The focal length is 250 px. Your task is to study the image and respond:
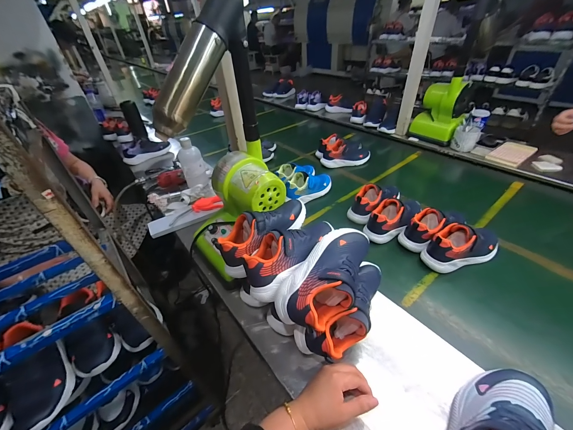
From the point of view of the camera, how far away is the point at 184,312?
131.0 centimetres

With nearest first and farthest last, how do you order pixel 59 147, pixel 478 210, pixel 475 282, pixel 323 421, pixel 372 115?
pixel 323 421
pixel 475 282
pixel 59 147
pixel 478 210
pixel 372 115

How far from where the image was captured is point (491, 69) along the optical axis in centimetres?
140.5

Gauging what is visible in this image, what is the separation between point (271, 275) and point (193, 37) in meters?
0.410

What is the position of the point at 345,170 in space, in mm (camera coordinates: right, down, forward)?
(243, -185, 1025)

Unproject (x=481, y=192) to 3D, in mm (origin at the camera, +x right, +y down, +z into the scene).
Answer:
(757, -86, 961)

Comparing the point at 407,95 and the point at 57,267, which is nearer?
the point at 57,267

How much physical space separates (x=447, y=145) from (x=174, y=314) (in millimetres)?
1507

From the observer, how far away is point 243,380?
1.031m

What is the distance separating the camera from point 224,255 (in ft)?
1.499

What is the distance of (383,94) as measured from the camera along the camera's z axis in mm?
2045

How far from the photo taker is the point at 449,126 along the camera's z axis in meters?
0.990

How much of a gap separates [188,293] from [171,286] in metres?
0.102

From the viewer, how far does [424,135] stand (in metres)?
1.082

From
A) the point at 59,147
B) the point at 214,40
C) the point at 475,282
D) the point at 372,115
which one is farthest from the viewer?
the point at 372,115

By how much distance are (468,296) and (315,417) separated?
0.500 meters

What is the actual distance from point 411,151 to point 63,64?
1627 mm

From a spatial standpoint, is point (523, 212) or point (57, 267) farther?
point (523, 212)

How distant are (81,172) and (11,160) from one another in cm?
82.9

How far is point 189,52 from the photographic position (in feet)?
1.329

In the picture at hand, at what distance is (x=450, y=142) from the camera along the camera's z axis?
100.2cm

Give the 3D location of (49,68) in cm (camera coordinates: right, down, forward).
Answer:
(-104.2, -64.3, 108.7)

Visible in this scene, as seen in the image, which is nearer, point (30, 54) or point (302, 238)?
point (302, 238)
